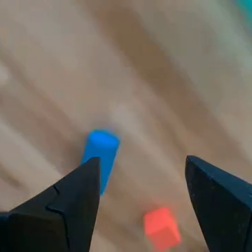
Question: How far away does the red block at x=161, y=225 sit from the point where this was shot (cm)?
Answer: 24.4 centimeters.

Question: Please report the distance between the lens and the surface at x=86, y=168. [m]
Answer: 0.090 meters.

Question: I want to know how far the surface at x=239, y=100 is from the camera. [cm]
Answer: 22.5 centimeters.

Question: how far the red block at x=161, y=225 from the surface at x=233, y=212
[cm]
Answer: 19.5 centimeters.

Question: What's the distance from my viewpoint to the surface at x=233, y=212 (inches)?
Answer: 2.6 inches.

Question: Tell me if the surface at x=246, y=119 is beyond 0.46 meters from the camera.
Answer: No.

